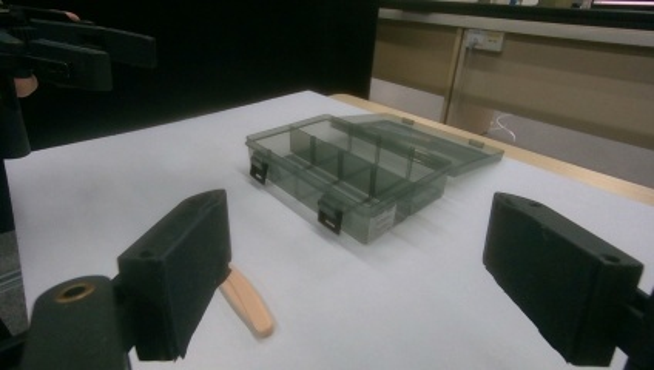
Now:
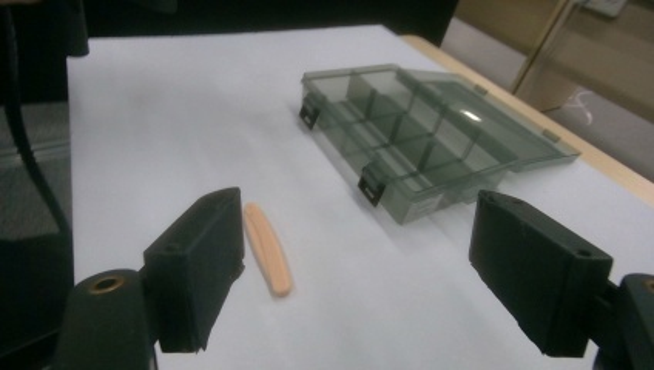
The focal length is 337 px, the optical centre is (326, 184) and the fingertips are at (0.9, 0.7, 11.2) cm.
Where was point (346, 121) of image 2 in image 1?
[294, 166]
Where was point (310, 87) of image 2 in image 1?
[255, 146]
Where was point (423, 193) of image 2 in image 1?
[376, 207]
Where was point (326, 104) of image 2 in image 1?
[272, 157]
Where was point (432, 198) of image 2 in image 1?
[387, 211]
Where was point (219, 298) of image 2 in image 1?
[201, 304]
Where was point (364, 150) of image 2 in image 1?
[317, 188]
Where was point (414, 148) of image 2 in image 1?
[362, 178]
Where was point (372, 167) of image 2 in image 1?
[326, 198]
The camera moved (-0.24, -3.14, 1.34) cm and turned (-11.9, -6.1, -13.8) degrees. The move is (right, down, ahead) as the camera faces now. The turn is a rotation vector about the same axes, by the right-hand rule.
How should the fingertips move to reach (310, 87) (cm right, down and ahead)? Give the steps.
Match in image 1: (255, 146)
Lens distortion: small
With the camera's turn undone = (255, 146) rotated by (11.9, 6.1, 13.8) degrees = (309, 62)
Disparity in y = 62 - 87 = -25 px
Pixels from centre = 62 - 184 = -122 px
Depth = (focal length · move down - pixels from centre · move ahead) / disparity = (337 · (-3.14) - (-122) · 1.34) / (-25) = (-1058.18 - (-163.48)) / (-25) = -894.7 / (-25) = 35.8 cm
Right of the camera ≈ -1.7 cm
Down from the camera ≈ -10.5 cm
From the fingertips = (right, down, depth) - fingertips = (-1.7, -10.5, 35.8) - (0.9, 0.7, 11.2) = (-2.6, -11.2, 24.6) cm
Is that point where the fingertips would close? no
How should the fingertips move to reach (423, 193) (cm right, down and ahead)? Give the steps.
Match in image 1: (376, 207)
Lens distortion: small
With the camera's turn undone = (376, 207) rotated by (11.9, 6.1, 13.8) degrees = (415, 153)
Disparity in y = 153 - 193 = -40 px
Pixels from centre = 153 - 184 = -31 px
Depth = (focal length · move down - pixels from centre · move ahead) / disparity = (337 · (-3.14) - (-31) · 1.34) / (-40) = (-1058.18 - (-41.54)) / (-40) = -1016.64 / (-40) = 25.4 cm
Right of the camera = (x - centre x) · depth / focal length = (423 - 326) · 25.4 / 337 = 7.3 cm
Down from the camera = (y - centre y) · depth / focal length = (193 - 184) · 25.4 / 337 = 0.7 cm
From the fingertips = (right, down, depth) - fingertips = (7.3, 0.7, 25.4) - (0.9, 0.7, 11.2) = (6.4, 0.0, 14.2) cm
Is that point where the fingertips would close? no
